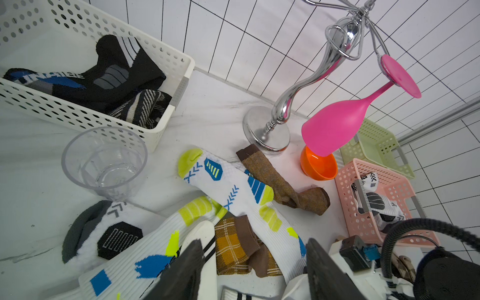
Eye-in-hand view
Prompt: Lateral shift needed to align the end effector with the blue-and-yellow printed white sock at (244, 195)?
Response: Left 0.8 cm

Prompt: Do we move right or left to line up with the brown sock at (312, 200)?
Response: Right

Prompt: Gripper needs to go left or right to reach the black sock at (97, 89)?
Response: Left

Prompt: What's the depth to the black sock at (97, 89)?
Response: 29.2 cm

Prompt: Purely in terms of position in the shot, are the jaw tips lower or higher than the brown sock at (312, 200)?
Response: Lower

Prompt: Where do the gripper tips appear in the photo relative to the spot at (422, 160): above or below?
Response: Below

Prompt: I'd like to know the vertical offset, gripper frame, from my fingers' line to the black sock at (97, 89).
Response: Up 4.5 cm

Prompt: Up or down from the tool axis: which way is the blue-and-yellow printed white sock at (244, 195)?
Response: Down

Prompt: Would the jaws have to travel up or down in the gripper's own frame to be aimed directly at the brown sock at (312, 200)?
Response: Down

